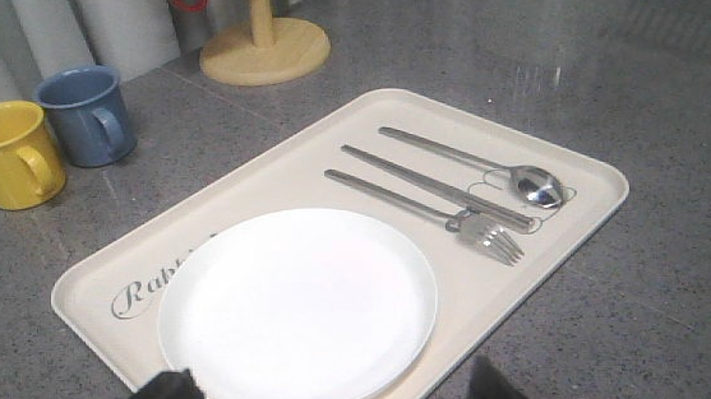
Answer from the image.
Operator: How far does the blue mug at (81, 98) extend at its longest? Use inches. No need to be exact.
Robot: 4 in
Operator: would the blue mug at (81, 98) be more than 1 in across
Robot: Yep
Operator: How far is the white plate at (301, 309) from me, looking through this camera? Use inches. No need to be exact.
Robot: 17 in
